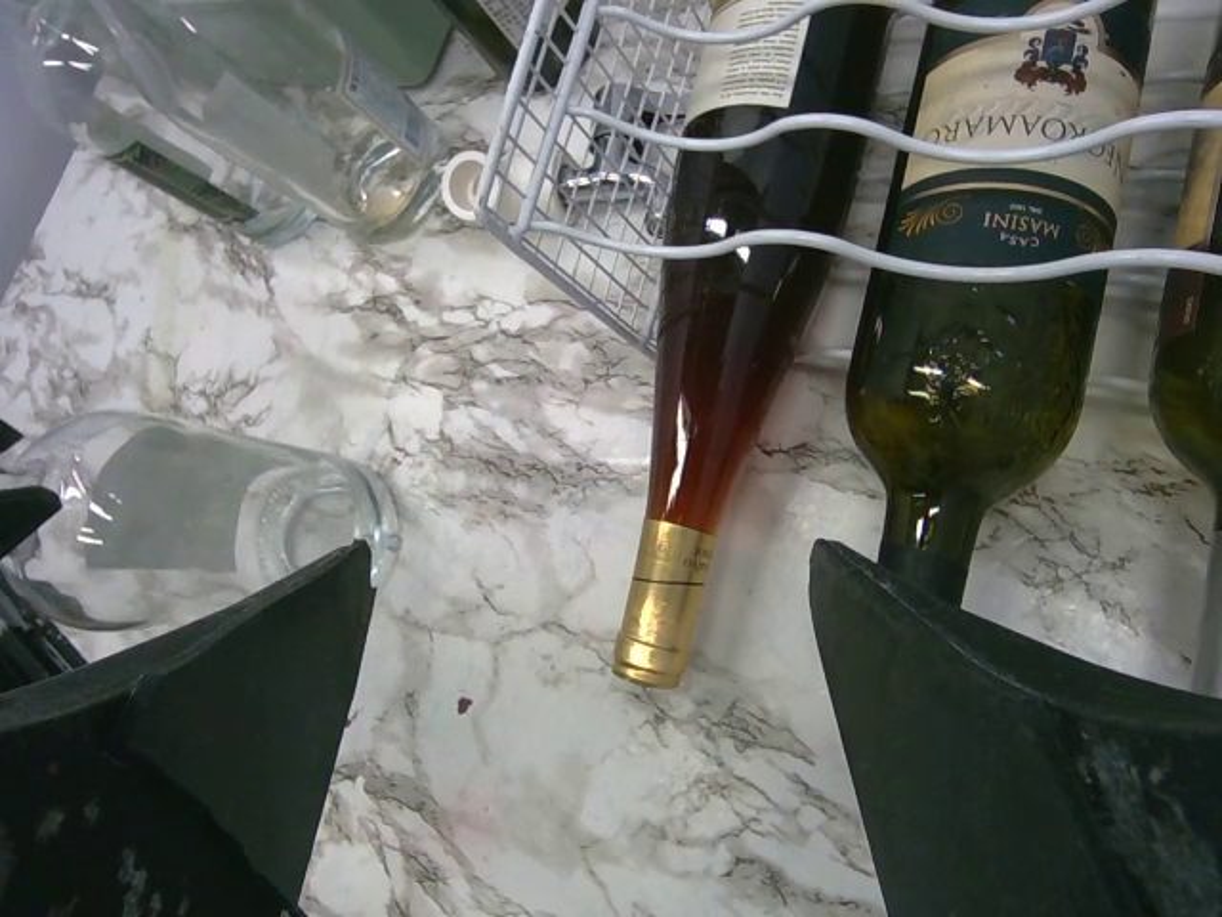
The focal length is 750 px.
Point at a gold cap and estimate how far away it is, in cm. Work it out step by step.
Location: (673, 554)
Opposite edges: (644, 684), (681, 527)
Span in pixels = √((681 − 644)² + (684 − 527)²) = 161 px
True span ≈ 6.1 cm
Depth = focal length × true span / span in pixels = 750 × 6.1 / 161 = 28.4 cm
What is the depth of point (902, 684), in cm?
10.1
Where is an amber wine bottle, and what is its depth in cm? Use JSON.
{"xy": [736, 310], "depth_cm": 27.8}
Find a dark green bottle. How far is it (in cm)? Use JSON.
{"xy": [1186, 381], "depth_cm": 21.9}
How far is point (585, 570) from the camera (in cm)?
35.6
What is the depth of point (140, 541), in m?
0.296
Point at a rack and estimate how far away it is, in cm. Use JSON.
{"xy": [575, 186], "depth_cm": 38.0}
